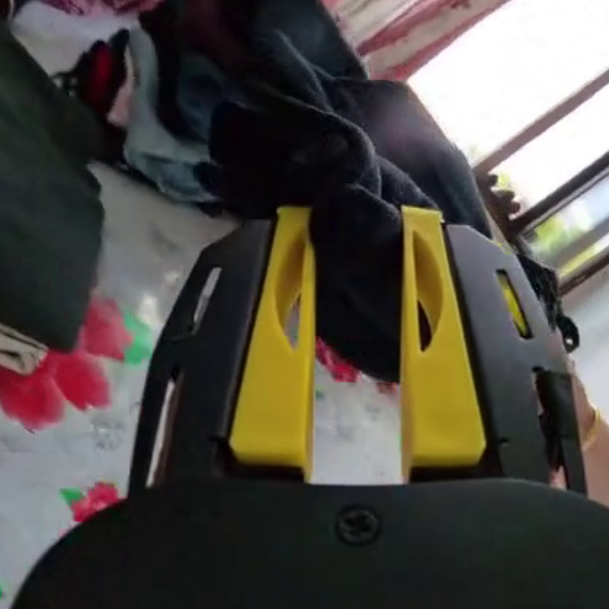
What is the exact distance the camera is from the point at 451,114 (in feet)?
7.27

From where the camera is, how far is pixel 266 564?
52 millimetres

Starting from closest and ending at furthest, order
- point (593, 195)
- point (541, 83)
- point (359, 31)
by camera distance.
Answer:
point (359, 31), point (541, 83), point (593, 195)

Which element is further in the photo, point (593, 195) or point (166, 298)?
point (593, 195)

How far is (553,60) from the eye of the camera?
192.1 cm

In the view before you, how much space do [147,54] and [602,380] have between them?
2953 mm

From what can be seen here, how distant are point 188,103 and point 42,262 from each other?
0.36 m

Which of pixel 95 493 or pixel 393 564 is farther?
pixel 95 493

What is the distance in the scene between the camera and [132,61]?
23.80 inches

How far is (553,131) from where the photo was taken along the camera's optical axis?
90.80 inches

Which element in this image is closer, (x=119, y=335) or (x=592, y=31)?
(x=119, y=335)

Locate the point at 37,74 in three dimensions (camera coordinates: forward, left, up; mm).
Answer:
(414, 360, 267)

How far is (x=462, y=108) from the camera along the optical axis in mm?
2194

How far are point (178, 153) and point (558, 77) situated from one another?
2.59 meters

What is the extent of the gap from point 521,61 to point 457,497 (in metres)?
2.73

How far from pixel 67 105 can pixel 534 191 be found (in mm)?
3064

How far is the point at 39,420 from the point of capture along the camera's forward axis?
0.37 m

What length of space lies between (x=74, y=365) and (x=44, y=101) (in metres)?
0.32

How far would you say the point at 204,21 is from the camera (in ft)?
1.71

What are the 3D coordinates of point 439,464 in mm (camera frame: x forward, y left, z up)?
(67, -22, -28)

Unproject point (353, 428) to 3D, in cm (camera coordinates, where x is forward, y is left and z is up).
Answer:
(79.2, -9.0, -24.3)

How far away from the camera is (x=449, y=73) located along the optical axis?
2.02m

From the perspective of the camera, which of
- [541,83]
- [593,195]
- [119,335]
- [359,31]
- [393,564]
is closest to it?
[393,564]
